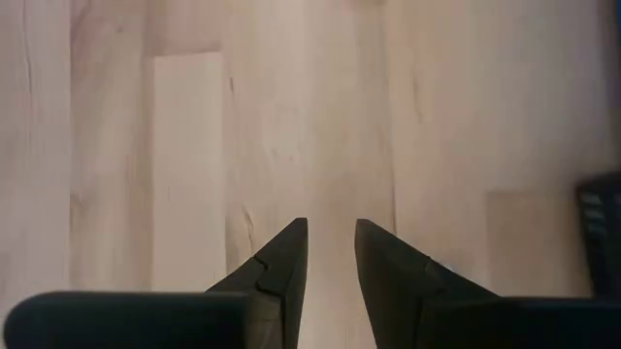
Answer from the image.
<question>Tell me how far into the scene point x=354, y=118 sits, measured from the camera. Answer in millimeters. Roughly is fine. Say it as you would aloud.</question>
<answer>One hundred seventy-one millimetres</answer>
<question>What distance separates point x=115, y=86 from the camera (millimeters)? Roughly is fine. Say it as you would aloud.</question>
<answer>One hundred eighty-two millimetres</answer>
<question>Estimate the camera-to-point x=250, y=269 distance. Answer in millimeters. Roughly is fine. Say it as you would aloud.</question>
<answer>Sixty-eight millimetres</answer>
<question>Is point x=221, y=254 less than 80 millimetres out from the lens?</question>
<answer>No</answer>
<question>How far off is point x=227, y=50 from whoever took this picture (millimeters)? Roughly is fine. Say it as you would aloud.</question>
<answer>One hundred seventy-eight millimetres</answer>
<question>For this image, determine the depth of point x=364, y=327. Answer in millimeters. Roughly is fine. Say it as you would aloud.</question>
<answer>One hundred sixty-five millimetres</answer>
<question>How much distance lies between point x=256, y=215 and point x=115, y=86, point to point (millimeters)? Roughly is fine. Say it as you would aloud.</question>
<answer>One hundred twelve millimetres</answer>
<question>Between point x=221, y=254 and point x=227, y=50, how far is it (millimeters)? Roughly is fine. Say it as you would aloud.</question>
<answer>One hundred fourteen millimetres</answer>
